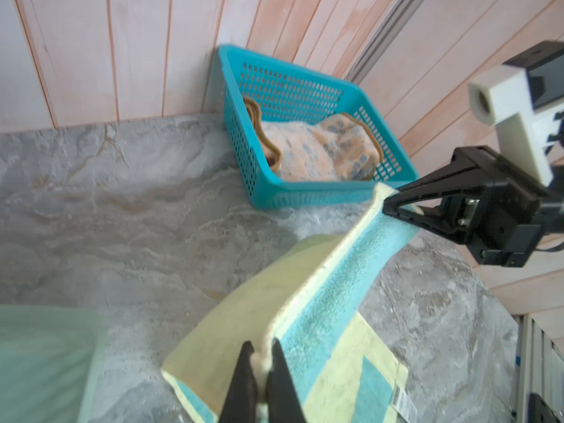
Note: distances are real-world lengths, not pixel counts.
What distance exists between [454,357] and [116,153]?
0.629m

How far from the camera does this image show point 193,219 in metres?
0.315

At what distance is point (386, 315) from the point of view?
1.340ft

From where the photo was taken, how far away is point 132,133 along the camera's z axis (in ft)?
1.090

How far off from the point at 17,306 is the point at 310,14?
1.870 feet

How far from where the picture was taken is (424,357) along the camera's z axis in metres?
0.405

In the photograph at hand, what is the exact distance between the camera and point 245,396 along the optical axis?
64mm

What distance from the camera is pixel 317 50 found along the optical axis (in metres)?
0.544

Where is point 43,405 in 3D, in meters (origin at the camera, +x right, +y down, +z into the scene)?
(-0.191, 0.145, 0.167)

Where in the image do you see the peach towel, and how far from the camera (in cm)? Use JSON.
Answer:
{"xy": [320, 150], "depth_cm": 51.0}

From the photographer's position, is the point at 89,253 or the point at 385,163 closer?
the point at 89,253

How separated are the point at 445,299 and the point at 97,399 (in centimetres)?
58.6

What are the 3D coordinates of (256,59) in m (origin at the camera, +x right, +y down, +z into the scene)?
(-0.045, -0.238, 0.400)

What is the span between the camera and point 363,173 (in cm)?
50.1

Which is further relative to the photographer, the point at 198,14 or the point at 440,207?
the point at 198,14

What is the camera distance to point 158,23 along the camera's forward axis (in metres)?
0.286

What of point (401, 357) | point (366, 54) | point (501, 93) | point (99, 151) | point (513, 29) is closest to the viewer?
point (501, 93)

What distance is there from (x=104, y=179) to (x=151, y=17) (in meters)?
0.193
